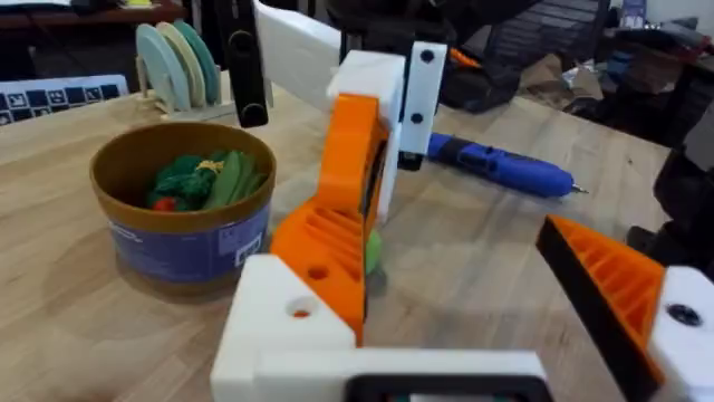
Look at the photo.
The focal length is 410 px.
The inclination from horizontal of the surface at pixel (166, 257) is 86 deg.
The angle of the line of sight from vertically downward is 55 deg.
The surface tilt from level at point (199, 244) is 87 deg.
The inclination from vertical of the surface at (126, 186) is 14 deg.
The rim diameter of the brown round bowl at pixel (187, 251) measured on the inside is 13.4 cm.
